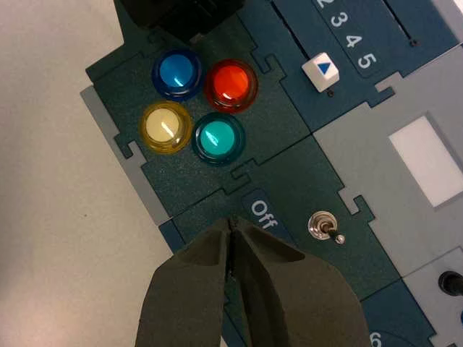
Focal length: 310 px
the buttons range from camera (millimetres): 177
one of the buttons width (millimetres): 31
